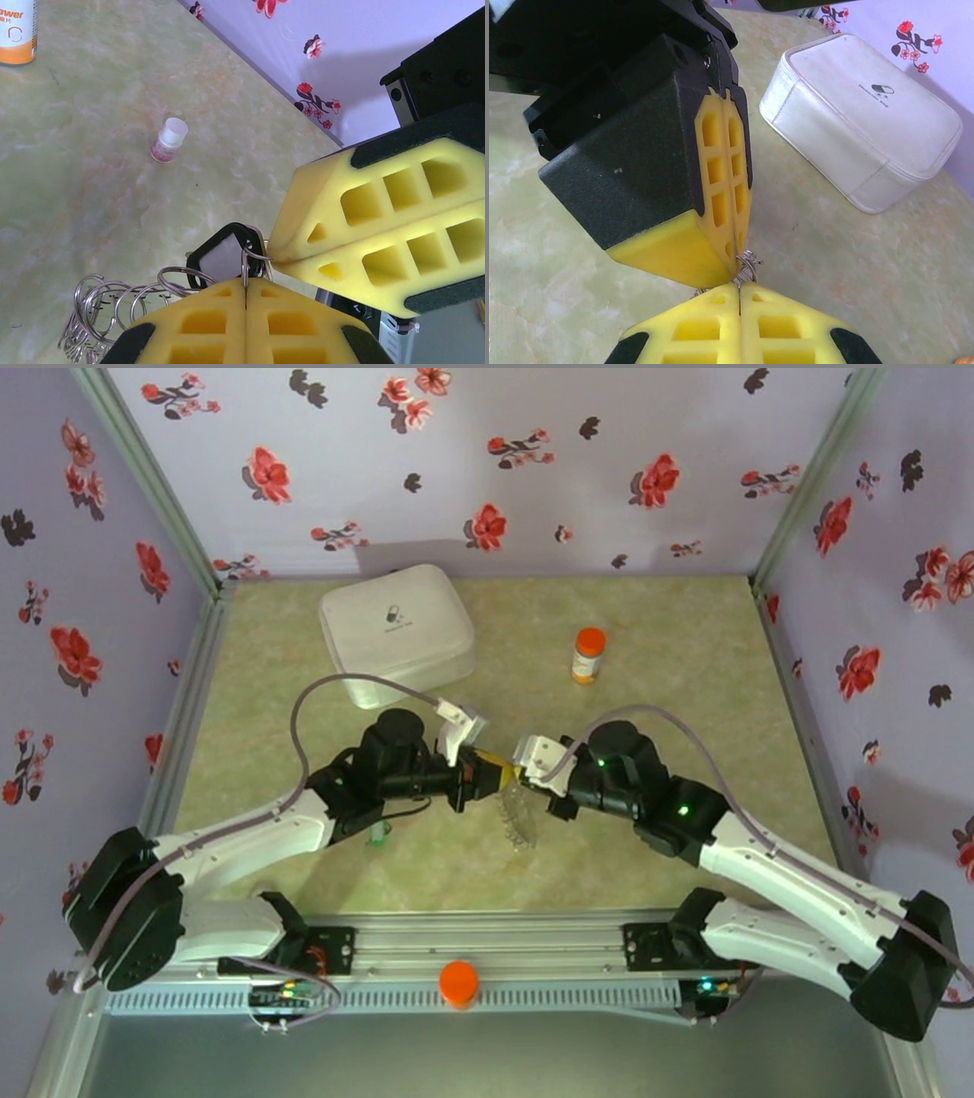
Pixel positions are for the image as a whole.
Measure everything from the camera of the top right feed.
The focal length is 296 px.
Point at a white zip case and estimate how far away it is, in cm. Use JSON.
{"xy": [868, 121], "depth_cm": 38.1}
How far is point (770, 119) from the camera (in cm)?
45.1
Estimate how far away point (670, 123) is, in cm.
7.3
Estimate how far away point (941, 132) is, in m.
0.414
